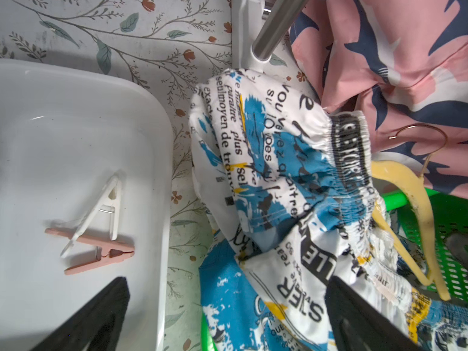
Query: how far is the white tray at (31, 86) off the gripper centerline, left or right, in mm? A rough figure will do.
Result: It's 159 mm to the left.
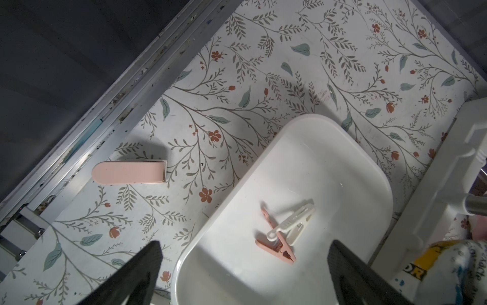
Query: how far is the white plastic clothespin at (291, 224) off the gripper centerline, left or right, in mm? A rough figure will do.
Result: It's 61 mm to the right.
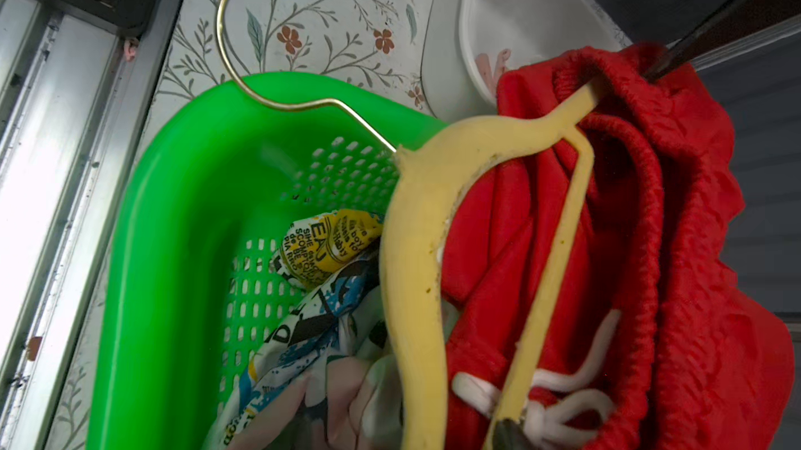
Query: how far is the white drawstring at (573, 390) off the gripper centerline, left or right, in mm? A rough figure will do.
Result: It's 50 mm to the right.
